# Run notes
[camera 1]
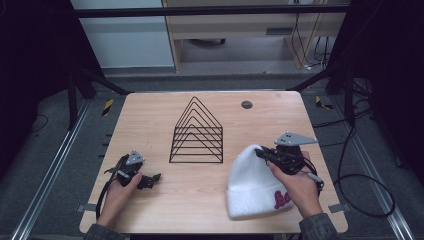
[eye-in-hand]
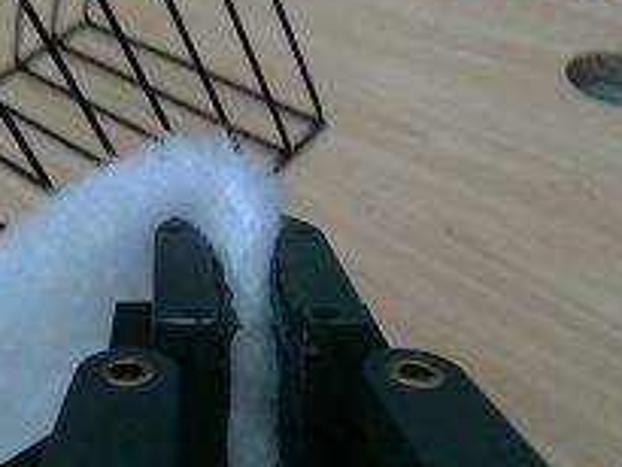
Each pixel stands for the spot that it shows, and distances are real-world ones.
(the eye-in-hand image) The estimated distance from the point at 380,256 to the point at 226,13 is 224mm.
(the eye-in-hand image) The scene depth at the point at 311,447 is 82mm.
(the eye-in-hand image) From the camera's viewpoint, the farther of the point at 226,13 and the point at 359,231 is the point at 226,13.
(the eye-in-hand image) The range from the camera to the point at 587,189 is 348mm.
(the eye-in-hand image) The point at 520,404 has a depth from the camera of 271mm.
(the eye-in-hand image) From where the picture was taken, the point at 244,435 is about 91mm away.
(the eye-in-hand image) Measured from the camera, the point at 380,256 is 314mm away.
